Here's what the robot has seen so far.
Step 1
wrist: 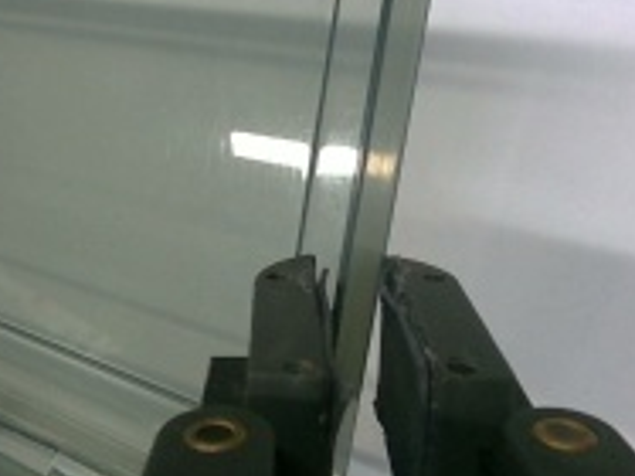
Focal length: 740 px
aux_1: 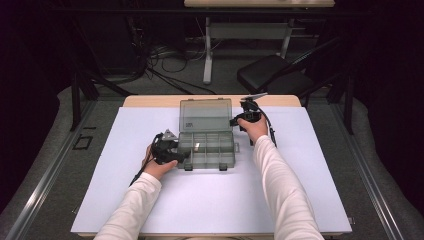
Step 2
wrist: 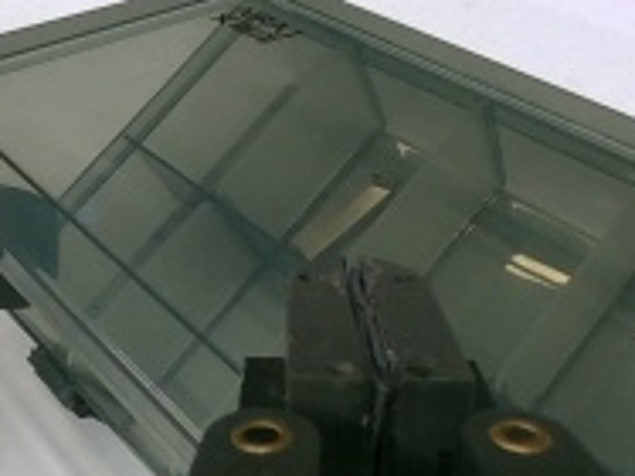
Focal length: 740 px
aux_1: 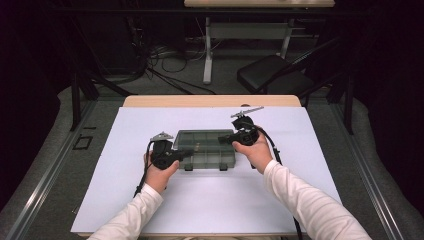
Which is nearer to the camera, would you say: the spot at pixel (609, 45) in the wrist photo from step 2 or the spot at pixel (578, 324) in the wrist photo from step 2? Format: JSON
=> {"answer": "spot at pixel (578, 324) in the wrist photo from step 2"}
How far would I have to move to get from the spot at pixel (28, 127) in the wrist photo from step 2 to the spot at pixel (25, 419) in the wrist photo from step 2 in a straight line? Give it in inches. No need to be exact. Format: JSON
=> {"answer_in": 4}
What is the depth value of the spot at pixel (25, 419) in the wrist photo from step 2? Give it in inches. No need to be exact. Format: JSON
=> {"answer_in": 10}
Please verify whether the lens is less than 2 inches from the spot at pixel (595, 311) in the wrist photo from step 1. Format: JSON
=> {"answer": false}
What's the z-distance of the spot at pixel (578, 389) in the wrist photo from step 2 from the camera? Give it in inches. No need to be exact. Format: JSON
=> {"answer_in": 8}
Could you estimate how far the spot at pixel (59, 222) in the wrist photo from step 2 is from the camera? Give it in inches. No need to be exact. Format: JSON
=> {"answer_in": 7}
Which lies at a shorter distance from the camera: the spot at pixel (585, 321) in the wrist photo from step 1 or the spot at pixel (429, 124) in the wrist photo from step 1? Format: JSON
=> {"answer": "spot at pixel (585, 321) in the wrist photo from step 1"}
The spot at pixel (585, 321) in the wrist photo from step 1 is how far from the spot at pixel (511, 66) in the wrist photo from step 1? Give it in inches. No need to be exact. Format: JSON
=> {"answer_in": 2}
